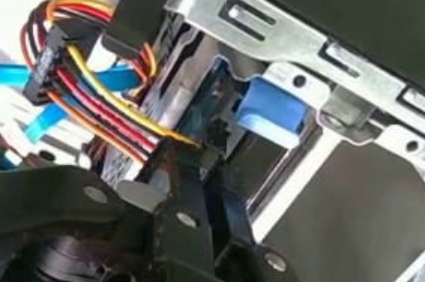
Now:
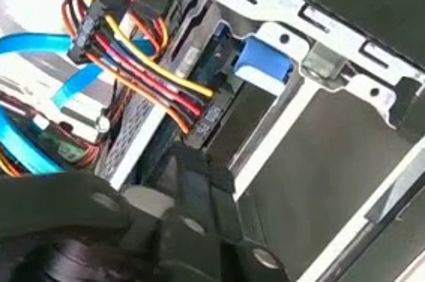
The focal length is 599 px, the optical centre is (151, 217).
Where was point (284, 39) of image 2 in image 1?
[299, 82]
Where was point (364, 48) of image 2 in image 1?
[402, 96]
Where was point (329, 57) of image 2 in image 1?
[355, 102]
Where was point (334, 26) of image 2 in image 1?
[364, 68]
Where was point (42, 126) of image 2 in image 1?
[15, 162]
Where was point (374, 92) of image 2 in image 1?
[412, 145]
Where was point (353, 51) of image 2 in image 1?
[389, 100]
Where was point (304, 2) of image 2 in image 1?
[326, 38]
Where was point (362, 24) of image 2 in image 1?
[400, 67]
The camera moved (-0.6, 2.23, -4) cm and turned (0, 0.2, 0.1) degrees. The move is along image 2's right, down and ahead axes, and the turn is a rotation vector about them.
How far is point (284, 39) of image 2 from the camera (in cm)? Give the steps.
Match in image 1: (299, 82)
Lens distortion: small
With the camera's turn undone = (299, 82) rotated by (0, -0.2, -0.1) degrees = (297, 82)
Parallax in y = 82 - 39 = 43 px
Pixels from centre = 82 - 217 = -135 px
Depth = (focal length · move down - pixels from centre · move ahead) / parallax = (599 · 2.23 - (-135) · (-4)) / 43 = (1335.77 - 540) / 43 = 795.77 / 43 = 18.5 cm
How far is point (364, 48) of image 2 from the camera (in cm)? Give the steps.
Match in image 1: (402, 96)
Lens distortion: small
With the camera's turn undone = (402, 96) rotated by (0, -0.2, -0.1) degrees = (399, 96)
Parallax in y = 96 - 48 = 48 px
Pixels from centre = 96 - 217 = -121 px
Depth = (focal length · move down - pixels from centre · move ahead) / parallax = (599 · 2.23 - (-121) · (-4)) / 48 = (1335.77 - 484) / 48 = 851.77 / 48 = 17.7 cm
